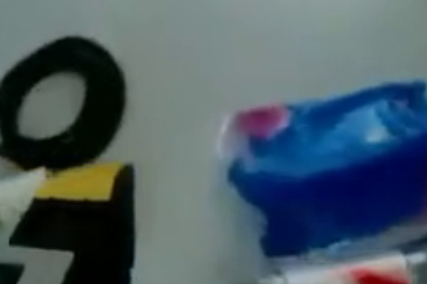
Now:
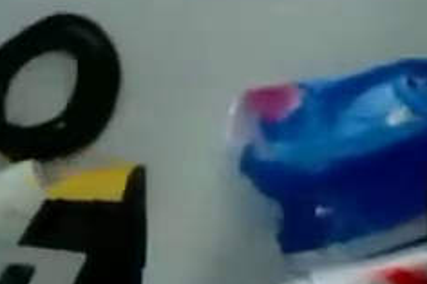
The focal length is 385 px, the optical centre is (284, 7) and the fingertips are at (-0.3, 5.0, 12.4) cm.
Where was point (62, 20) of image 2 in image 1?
[71, 44]
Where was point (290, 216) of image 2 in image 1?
[273, 223]
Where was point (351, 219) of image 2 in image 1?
[330, 228]
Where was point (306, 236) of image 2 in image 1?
[288, 241]
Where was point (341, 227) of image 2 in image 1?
[320, 234]
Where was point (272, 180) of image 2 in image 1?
[258, 190]
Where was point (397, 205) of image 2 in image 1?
[372, 215]
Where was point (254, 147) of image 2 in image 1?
[242, 160]
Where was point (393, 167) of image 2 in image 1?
[369, 181]
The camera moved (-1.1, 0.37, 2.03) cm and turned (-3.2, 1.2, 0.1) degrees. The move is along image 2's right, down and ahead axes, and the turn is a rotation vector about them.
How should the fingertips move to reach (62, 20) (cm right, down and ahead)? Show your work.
In image 1: (71, 44)
Lens distortion: too large to triangulate
Depth by eye ≈ 24.1 cm
Right of the camera ≈ -15.8 cm
Down from the camera ≈ 1.0 cm
From the fingertips = (right, down, depth) − fingertips = (-15.8, 1.0, 24.1) − (-0.3, 5.0, 12.4) = (-15.5, -4.0, 11.7) cm
Is that point where the fingertips would close? no
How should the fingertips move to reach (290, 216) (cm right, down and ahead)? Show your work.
In image 1: (273, 223)
Lens distortion: too large to triangulate
Depth by eye ≈ 15.4 cm
Right of the camera ≈ 0.3 cm
Down from the camera ≈ 9.3 cm
From the fingertips = (right, down, depth) − fingertips = (0.3, 9.3, 15.4) − (-0.3, 5.0, 12.4) = (0.6, 4.3, 3.0) cm
Is that point where the fingertips would close? no
